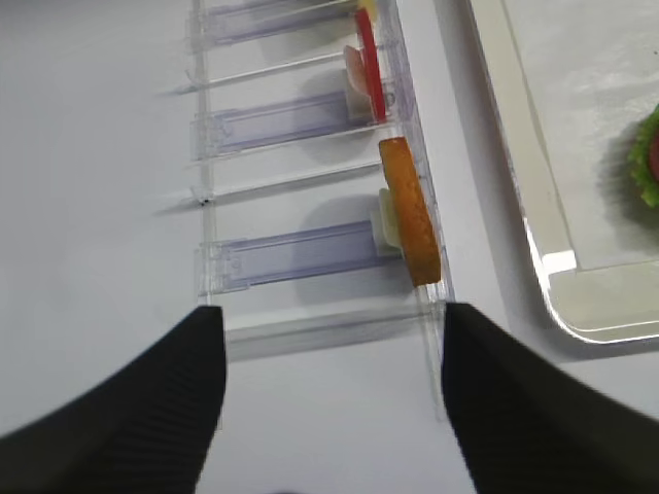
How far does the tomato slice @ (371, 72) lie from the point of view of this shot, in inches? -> approx. 13.7in
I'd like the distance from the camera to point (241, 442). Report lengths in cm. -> approx. 34.8cm
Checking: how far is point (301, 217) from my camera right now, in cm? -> approx. 39.1cm
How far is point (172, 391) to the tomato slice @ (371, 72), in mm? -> approx. 299mm
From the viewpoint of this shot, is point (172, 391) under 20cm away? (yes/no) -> yes
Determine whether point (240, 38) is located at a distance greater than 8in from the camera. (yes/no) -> yes
